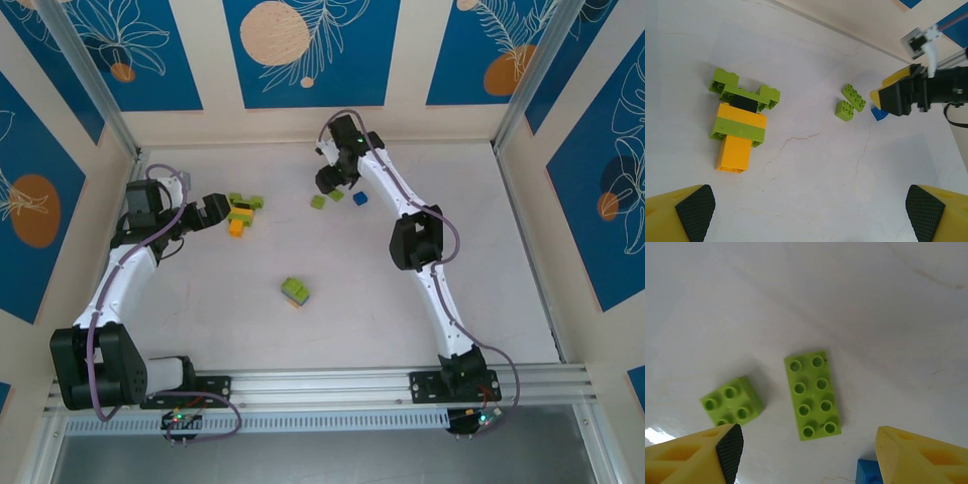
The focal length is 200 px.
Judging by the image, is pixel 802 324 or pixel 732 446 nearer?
pixel 732 446

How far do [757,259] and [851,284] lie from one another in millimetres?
74

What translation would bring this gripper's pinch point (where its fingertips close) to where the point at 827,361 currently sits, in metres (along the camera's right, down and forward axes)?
(0.015, -0.035, 0.051)

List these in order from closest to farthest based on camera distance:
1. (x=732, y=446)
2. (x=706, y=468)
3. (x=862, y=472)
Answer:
1. (x=706, y=468)
2. (x=732, y=446)
3. (x=862, y=472)

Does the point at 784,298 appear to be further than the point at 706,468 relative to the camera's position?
Yes

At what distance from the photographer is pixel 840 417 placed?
0.15 m

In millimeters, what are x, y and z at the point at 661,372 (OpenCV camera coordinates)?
(-114, 7, 156)

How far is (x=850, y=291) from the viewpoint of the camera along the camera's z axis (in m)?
0.15

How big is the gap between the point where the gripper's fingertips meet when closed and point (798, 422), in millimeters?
53

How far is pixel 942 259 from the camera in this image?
0.15m

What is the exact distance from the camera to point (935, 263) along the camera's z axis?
0.15 metres

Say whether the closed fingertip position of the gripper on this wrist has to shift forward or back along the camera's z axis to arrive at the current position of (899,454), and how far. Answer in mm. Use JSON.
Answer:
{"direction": "back", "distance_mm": 23}

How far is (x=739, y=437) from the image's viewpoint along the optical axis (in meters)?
0.09

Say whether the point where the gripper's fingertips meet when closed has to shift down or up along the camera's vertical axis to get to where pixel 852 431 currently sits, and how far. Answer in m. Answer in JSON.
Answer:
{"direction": "down", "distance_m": 0.020}

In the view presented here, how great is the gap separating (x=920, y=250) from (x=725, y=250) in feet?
0.49

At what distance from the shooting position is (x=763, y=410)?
149 millimetres

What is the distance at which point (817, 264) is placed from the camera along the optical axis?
151mm

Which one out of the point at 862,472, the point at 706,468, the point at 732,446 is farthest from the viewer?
the point at 862,472

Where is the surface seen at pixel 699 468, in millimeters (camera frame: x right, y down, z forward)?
(-33, 32, 60)

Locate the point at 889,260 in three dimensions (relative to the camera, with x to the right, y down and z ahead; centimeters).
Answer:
(6.4, -7.8, 14.9)

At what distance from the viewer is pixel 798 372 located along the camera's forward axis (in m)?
0.14

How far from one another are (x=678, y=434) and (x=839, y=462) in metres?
0.13

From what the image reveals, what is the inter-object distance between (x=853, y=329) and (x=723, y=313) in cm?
10.1

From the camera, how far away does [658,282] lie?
0.15m

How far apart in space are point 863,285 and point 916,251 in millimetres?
47

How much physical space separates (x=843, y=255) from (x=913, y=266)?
5.4 centimetres
